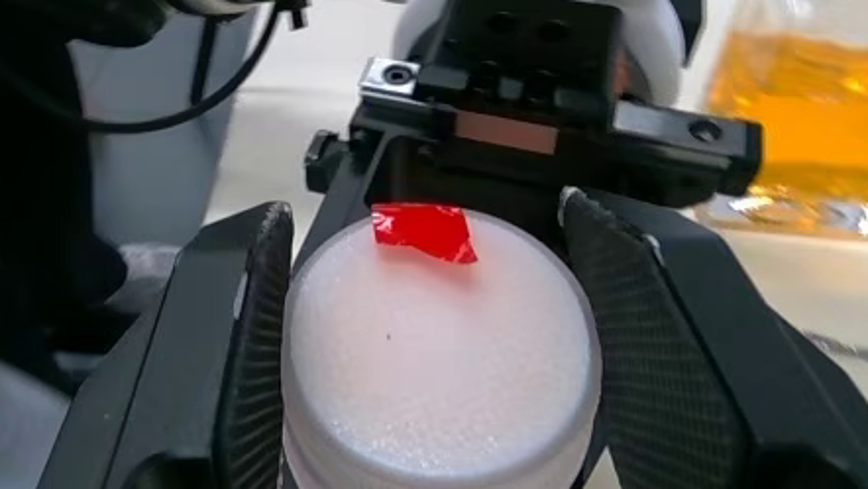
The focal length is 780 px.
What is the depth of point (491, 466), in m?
0.077
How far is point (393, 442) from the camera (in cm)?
7.8
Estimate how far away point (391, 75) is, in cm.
14.6
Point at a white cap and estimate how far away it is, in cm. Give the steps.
Location: (440, 381)
Endpoints: (283, 390), (597, 390)
Apparent size = 597 - 283 = 314 px
Physical size ≈ 3.4 cm
Distance from the camera = focal length × physical size / apparent size = 780 × 3.4 / 314 = 8.4 cm
